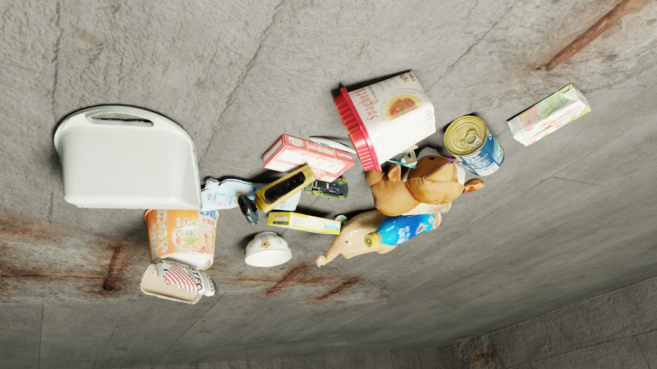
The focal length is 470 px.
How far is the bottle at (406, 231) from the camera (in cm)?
105.0
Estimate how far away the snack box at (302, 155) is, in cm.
84.8
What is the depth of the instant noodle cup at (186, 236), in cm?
96.7
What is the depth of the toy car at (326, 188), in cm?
92.9
